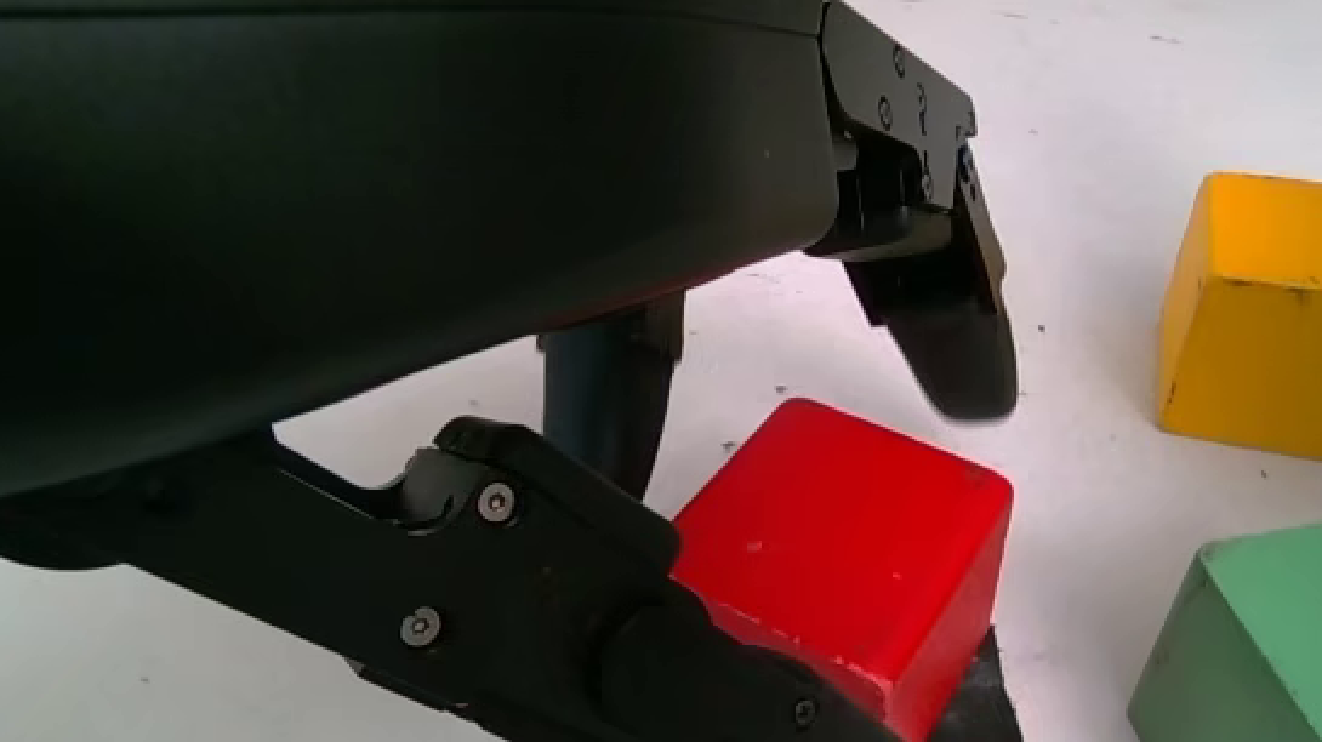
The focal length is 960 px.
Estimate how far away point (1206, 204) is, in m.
0.217
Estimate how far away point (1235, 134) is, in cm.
30.5
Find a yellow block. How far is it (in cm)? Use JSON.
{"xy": [1298, 311], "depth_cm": 20.1}
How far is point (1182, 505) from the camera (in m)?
0.218
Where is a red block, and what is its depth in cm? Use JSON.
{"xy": [845, 541], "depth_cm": 14.9}
